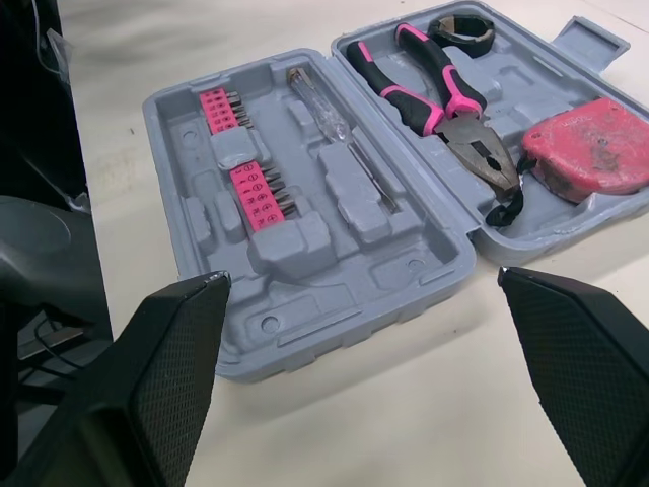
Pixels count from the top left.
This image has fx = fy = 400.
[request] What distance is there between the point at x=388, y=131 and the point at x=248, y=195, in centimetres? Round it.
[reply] 9 centimetres
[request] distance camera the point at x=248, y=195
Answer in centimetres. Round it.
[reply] 21 centimetres
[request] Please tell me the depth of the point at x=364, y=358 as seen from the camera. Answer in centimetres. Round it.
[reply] 17 centimetres
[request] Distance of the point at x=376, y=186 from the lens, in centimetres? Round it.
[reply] 21 centimetres
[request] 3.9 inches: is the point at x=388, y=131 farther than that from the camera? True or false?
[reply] true
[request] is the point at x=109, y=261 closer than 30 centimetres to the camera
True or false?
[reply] true
